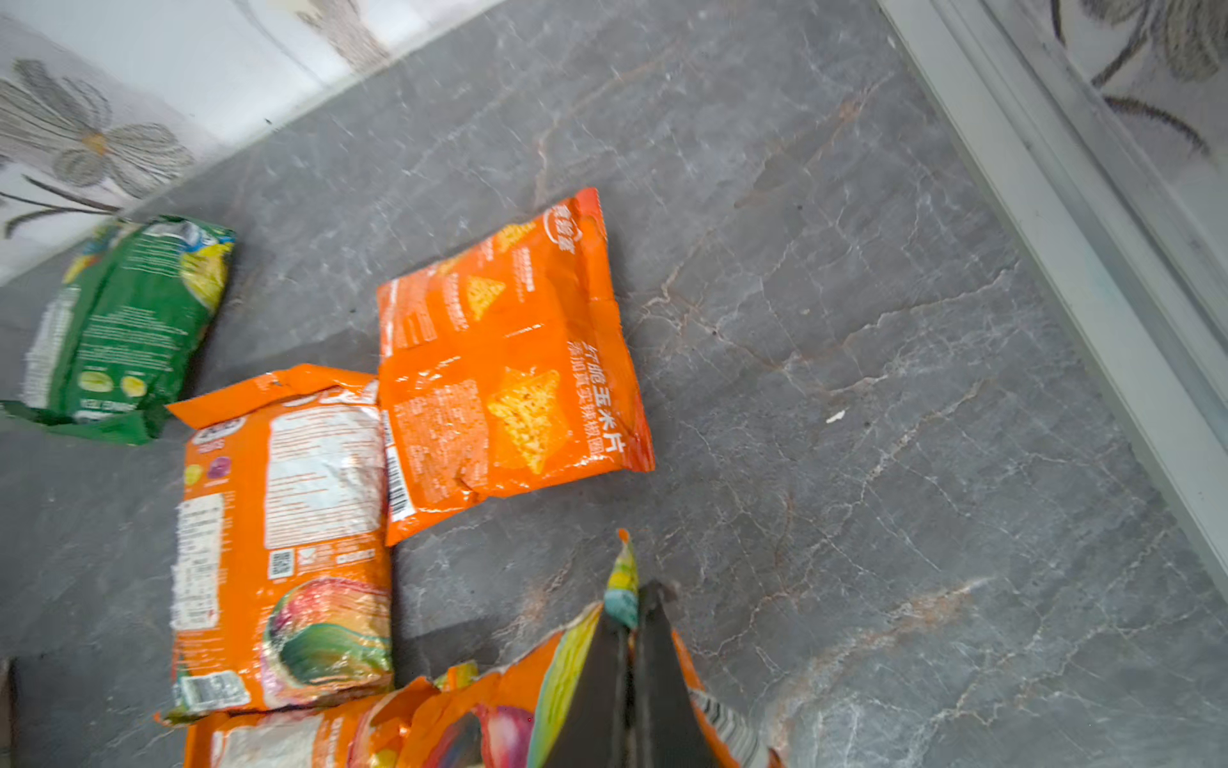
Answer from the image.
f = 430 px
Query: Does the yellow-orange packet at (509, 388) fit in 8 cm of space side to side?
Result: No.
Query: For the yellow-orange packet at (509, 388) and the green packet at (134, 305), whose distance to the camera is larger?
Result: The green packet.
